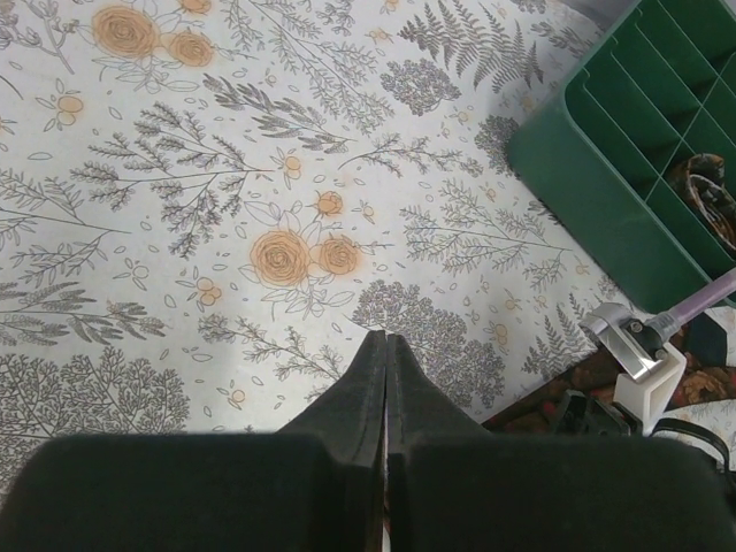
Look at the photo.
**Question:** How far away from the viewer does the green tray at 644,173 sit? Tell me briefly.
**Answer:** Estimated at 401 mm.

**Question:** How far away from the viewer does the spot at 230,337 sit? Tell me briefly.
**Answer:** Estimated at 310 mm.

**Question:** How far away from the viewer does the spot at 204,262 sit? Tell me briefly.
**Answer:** Estimated at 316 mm.

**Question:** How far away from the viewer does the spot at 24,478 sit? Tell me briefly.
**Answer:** Estimated at 33 mm.

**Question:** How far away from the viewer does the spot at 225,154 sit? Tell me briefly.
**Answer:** Estimated at 339 mm.

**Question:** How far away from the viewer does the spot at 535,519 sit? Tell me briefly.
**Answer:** Estimated at 30 mm.

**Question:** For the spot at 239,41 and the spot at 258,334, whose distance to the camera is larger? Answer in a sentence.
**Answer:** The spot at 239,41 is further away.

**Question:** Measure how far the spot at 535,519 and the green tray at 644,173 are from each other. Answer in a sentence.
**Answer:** They're about 444 mm apart.

